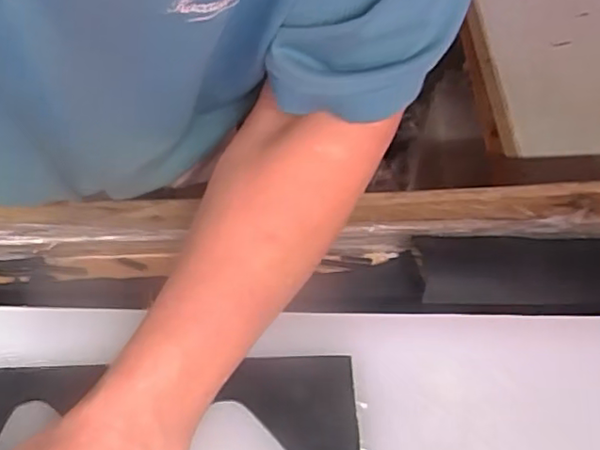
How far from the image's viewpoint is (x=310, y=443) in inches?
13.43

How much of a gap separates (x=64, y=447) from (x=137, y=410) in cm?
3.9

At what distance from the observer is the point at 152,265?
40.8 cm

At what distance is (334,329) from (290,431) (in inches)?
2.69

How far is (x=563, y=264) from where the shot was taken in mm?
472

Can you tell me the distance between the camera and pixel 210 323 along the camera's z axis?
0.294 meters

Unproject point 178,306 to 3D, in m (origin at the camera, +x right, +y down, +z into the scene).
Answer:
(-0.063, 0.042, 0.293)

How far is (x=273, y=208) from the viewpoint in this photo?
1.021 feet

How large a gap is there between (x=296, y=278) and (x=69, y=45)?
164 mm

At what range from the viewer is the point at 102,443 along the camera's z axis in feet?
0.874

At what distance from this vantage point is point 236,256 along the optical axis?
11.97 inches

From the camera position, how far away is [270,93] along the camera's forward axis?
354mm

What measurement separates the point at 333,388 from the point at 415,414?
5.0 centimetres

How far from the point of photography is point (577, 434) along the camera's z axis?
0.381 meters

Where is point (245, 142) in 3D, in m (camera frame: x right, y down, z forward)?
(-0.034, -0.046, 0.347)

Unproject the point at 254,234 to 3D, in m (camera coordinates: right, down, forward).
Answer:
(-0.026, 0.006, 0.309)
